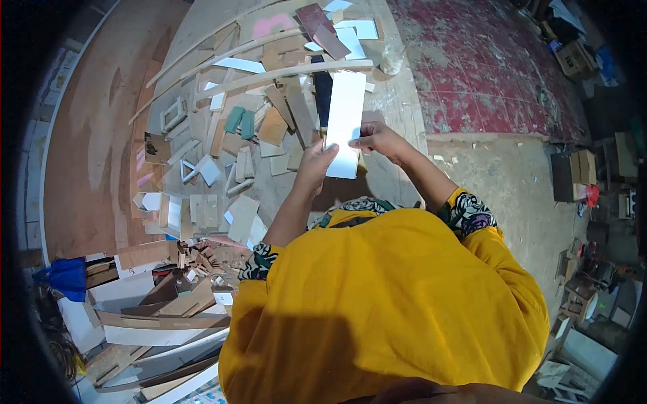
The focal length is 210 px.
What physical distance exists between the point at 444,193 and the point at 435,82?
1181mm

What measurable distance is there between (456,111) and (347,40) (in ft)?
3.039

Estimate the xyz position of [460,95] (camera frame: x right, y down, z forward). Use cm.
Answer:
(85.7, -77.8, 106.8)

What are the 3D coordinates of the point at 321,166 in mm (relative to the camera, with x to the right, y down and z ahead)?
(-24, -79, 376)

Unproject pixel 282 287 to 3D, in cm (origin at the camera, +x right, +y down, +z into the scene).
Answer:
(-6.4, 9.6, 23.6)

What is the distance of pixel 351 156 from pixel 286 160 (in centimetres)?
24.5

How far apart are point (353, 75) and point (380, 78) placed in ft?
0.860

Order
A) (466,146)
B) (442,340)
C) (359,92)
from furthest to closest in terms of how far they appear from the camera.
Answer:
(466,146) > (359,92) > (442,340)

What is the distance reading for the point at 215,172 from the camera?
58.2 centimetres

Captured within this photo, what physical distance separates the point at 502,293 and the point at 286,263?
0.882 ft

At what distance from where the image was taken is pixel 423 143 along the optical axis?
0.549 meters

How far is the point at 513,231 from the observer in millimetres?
1216

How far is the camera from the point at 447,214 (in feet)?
1.133

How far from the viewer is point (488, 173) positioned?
47.43 inches

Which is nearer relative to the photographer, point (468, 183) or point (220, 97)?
point (220, 97)

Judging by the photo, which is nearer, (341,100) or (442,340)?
(442,340)

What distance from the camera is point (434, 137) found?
112.3cm

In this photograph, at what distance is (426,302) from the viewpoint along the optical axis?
169 millimetres

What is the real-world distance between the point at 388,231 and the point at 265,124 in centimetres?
48.3

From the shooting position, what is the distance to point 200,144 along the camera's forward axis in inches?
23.37

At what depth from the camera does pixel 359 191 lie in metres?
0.575

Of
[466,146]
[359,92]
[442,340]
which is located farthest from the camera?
[466,146]

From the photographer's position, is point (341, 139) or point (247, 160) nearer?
point (341, 139)
